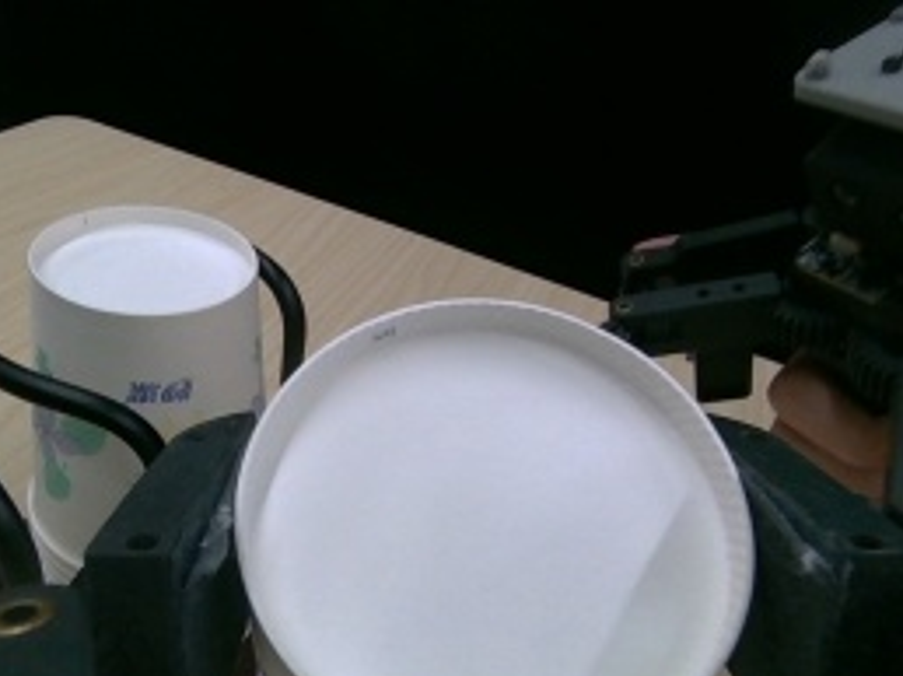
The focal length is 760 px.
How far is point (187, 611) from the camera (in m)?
0.071
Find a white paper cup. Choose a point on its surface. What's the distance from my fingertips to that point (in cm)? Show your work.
Where the fingertips would meet: at (461, 463), depth ~ 11.2 cm
White paper cup: at (498, 534), depth ~ 8.1 cm
Ahead = object depth - fingertip depth = 8.1 - 11.2 = -3.1 cm
Right of the fingertips ~ 0.1 cm
Down from the fingertips ~ 0.6 cm
Total distance = sqrt(ahead**2 + right**2 + down**2) = sqrt((-3.1)**2 + 0.1**2 + 0.6**2) = 3.2 cm
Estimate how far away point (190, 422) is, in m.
0.183
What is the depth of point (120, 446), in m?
0.182
